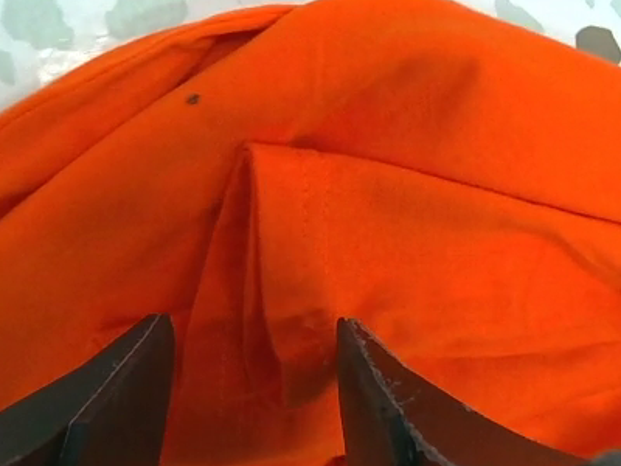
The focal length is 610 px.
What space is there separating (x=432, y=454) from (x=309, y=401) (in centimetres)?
9.3

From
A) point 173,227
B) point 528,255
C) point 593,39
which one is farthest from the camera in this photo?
point 593,39

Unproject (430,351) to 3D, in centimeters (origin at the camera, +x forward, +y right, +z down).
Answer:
(17.3, 3.4, 3.4)

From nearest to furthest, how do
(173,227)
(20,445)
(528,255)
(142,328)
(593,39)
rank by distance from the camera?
1. (20,445)
2. (142,328)
3. (173,227)
4. (528,255)
5. (593,39)

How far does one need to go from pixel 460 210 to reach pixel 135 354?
93mm

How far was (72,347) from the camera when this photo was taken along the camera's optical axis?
0.15 meters

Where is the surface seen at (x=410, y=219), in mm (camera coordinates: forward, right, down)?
(161, 26, -3)

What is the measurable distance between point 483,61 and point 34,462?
0.435ft

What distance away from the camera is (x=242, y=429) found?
161 millimetres

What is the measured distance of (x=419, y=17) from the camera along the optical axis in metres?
0.15

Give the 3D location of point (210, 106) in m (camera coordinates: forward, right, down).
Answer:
(0.142, -0.024, -0.030)

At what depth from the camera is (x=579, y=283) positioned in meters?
0.18

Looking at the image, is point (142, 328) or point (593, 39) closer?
point (142, 328)

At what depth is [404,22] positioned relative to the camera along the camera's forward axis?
150 millimetres

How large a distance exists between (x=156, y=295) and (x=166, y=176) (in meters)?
0.03

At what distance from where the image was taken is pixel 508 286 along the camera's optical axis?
175 mm

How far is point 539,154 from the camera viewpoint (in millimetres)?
165

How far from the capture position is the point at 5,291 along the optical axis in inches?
5.54

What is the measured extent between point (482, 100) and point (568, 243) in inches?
1.98

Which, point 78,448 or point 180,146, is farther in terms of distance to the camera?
point 180,146

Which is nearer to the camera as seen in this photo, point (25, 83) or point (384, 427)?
point (384, 427)

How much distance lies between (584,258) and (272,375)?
9.6cm

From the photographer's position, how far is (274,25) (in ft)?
0.48
